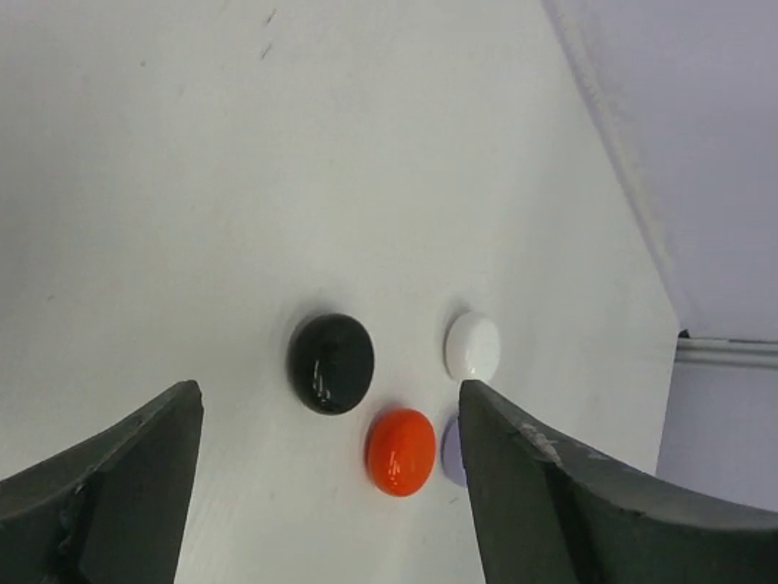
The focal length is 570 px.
Along the tool's pointing axis, how far past the tip is the lilac round plastic disc at [449, 460]? Round it.
8 cm.

Tell me the sideways offset of the lilac round plastic disc at [449, 460] relative to the end effector. Round it.
Right by 8 cm.

